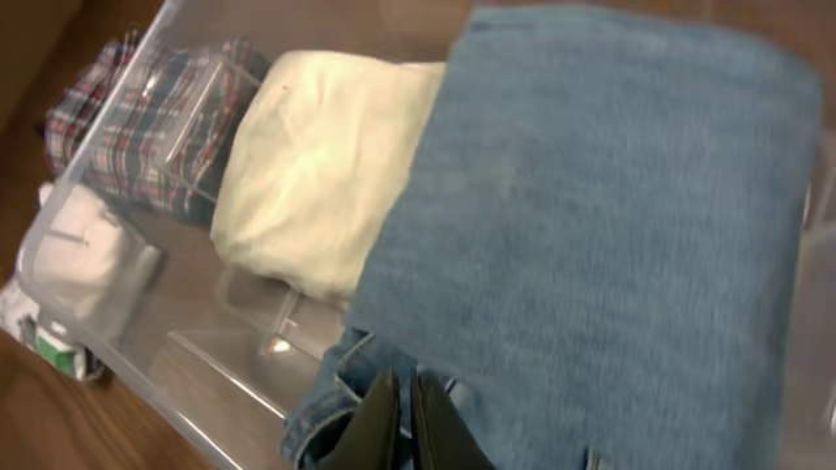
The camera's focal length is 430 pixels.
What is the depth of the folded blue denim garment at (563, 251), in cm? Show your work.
Real size ≈ 16.2 cm
Edges: (383, 228), (793, 282)
Apparent size = sqrt((793 - 383)^2 + (282 - 228)^2) = 414 px
Distance = focal length * real size / apparent size = 430 * 16.2 / 414 = 16.8 cm
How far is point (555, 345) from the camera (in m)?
0.152
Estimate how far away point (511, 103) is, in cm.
19.6
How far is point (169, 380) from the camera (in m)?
0.342
